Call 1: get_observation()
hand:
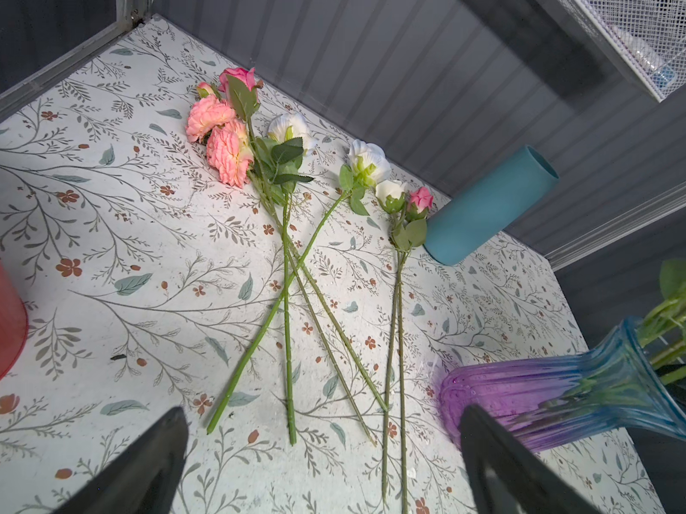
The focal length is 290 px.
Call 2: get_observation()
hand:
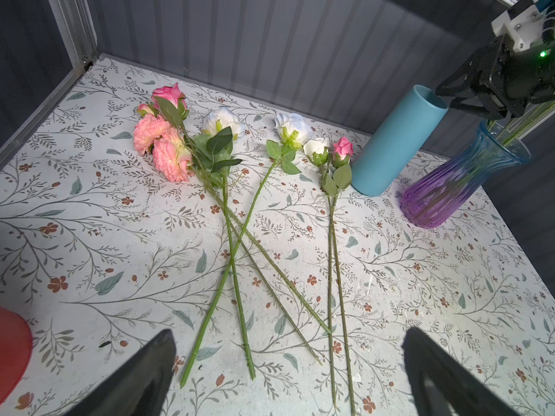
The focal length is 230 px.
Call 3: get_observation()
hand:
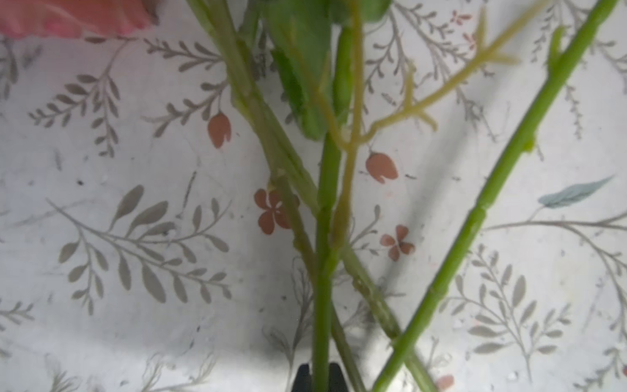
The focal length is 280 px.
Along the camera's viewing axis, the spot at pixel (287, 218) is 0.101 meters out.
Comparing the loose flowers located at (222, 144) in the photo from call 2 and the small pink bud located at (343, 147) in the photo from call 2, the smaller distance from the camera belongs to the loose flowers.
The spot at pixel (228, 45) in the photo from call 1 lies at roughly 0.557 meters from the camera.
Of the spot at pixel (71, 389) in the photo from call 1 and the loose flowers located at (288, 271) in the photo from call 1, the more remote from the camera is the loose flowers located at (288, 271) in the photo from call 1.
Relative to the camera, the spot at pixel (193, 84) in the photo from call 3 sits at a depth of 0.098 meters.
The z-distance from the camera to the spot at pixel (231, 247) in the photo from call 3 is 0.101 meters.
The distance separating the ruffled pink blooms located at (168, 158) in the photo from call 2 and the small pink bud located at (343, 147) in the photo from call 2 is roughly 0.366 meters.
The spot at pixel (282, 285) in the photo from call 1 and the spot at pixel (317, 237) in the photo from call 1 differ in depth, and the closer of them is the spot at pixel (282, 285) in the photo from call 1.
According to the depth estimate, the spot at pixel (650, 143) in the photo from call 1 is 0.677 meters from the camera.
